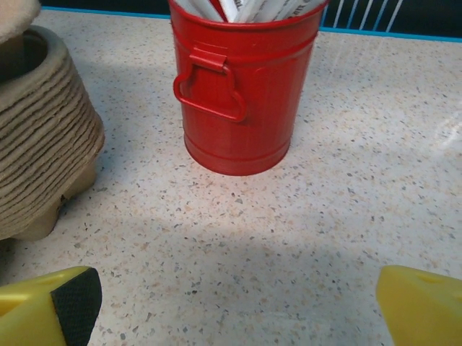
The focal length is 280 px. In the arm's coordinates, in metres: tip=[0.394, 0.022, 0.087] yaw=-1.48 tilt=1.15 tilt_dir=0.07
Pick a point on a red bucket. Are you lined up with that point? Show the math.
Red bucket: at (242, 94)
Spot straight below the gripper: (230, 330)
Error right in the picture ~ 0.004 m
Error up in the picture ~ 0.103 m
Picture right, in the arm's axes = (cos(yaw), sin(yaw)) = (cos(-1.48), sin(-1.48)) = (0.091, -0.996)
Picture up, in the arm's axes = (-sin(yaw), cos(yaw)) = (0.996, 0.091)
Move = error right * picture right + error up * picture up = 0.004 * (0.091, -0.996) + 0.103 * (0.996, 0.091) = (0.103, 0.005) m
Goal = tip + move = (0.394, 0.022) + (0.103, 0.005) = (0.497, 0.027) m
Length of the move = sqrt(0.103**2 + 0.005**2) = 0.103 m
Lined up (within 0.02 m)? 0.103 >= 0.02, so no
